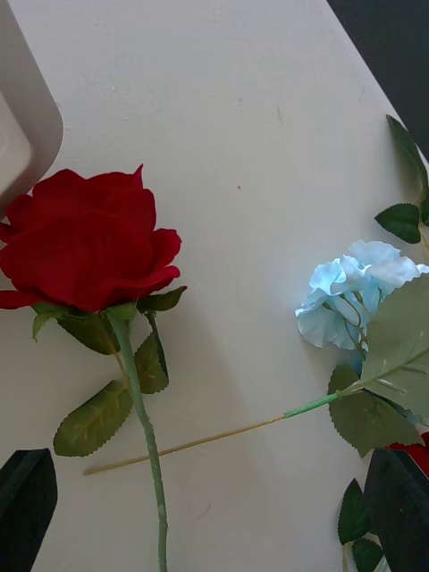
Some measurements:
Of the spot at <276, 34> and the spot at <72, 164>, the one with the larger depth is the spot at <276, 34>.
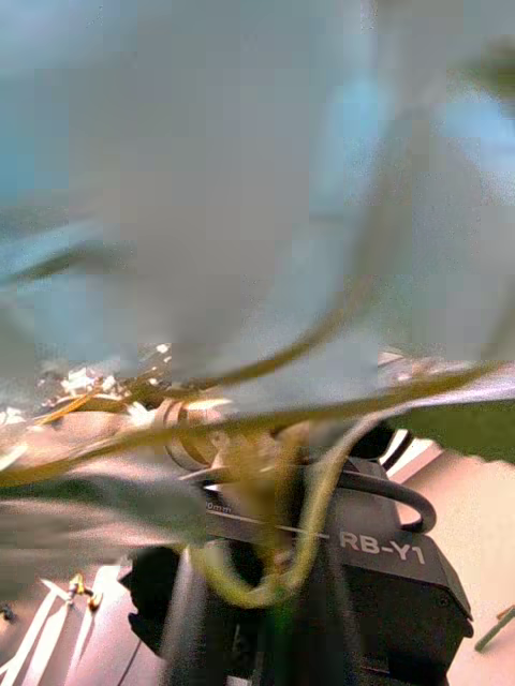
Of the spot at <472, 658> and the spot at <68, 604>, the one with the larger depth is the spot at <68, 604>.
